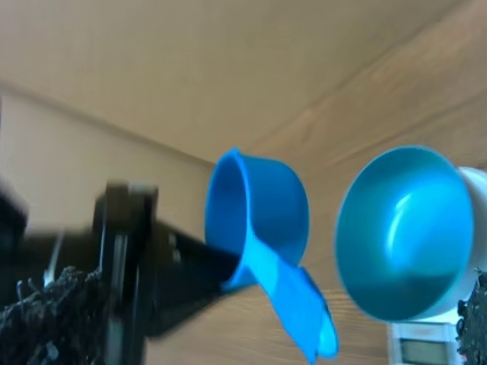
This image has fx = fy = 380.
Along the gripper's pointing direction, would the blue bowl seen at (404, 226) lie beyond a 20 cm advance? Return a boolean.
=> True
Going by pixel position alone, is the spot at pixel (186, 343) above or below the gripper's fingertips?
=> Below.
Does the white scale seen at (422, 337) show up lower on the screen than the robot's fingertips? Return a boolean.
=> True.
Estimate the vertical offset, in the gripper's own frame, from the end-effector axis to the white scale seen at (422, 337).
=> Down: 26.2 cm.
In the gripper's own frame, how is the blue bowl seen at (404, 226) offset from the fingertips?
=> Right: 12.9 cm / down: 18.1 cm / forward: 28.3 cm.
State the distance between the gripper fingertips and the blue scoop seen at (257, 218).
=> Roughly 11.3 cm.
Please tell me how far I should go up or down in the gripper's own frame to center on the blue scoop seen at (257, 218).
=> Down: 4.7 cm.
